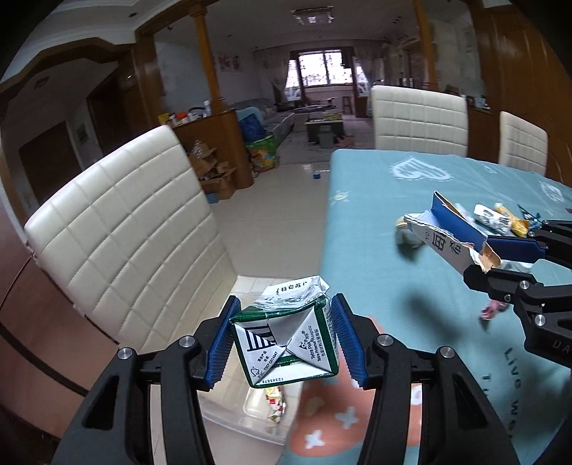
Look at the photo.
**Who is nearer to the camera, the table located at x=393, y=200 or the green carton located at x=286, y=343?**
The green carton.

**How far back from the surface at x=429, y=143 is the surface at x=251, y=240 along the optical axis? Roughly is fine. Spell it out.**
Ninety-seven centimetres.

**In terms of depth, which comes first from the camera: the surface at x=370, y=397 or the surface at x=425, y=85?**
The surface at x=370, y=397.

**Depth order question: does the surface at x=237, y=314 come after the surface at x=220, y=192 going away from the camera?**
No.

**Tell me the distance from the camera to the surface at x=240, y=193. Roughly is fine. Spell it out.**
Two hundred twenty-four centimetres.

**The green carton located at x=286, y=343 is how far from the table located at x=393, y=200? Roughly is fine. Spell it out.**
Thirty-four centimetres.

